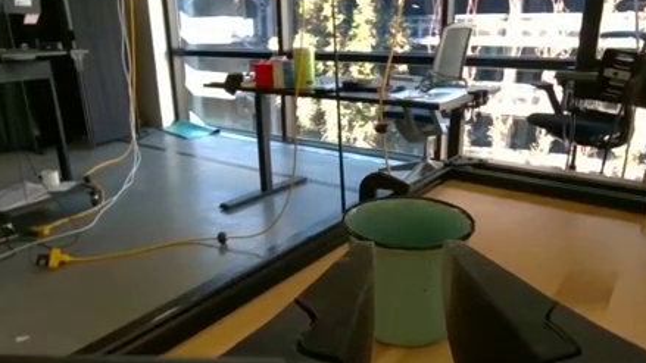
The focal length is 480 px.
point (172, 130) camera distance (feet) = 16.8
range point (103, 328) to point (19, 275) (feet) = 2.3
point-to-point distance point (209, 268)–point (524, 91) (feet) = 7.2
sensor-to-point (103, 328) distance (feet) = 6.3
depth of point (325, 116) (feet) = 13.4
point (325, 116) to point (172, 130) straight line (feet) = 6.2
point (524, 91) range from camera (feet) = 9.8
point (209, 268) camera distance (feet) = 7.8
